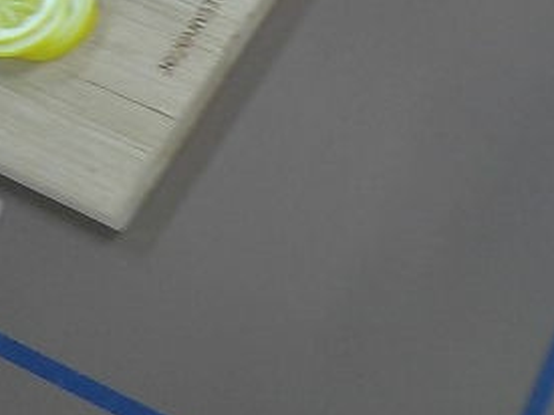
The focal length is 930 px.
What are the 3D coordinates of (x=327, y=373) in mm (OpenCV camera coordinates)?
(24, 79, 442)

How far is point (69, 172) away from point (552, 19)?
27.2 centimetres

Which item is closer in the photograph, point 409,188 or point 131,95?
point 409,188

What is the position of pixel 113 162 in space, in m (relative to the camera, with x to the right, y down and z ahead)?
(-0.084, -0.024, 0.501)

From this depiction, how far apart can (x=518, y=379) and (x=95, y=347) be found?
0.207m

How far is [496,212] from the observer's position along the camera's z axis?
1.500ft

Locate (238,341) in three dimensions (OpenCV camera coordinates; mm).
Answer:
(-18, 65, 459)

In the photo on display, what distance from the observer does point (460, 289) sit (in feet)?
1.459

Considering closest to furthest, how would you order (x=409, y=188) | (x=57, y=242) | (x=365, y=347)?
(x=365, y=347) → (x=409, y=188) → (x=57, y=242)

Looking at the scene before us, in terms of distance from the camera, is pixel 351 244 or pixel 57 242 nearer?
pixel 351 244

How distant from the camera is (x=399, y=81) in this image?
50.2cm

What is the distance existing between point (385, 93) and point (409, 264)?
101 millimetres

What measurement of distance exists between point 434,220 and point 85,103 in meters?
0.200

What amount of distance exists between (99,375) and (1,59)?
194 millimetres

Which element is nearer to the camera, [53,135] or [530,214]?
[530,214]

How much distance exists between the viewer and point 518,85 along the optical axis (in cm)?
48.5

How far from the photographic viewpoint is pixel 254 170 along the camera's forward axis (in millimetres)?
498

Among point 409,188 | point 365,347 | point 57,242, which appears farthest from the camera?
point 57,242

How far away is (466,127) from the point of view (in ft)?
1.578

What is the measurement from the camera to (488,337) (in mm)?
431

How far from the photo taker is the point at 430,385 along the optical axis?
1.404 ft

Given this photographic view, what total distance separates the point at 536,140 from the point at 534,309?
3.63 inches

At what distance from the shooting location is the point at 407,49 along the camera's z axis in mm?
510
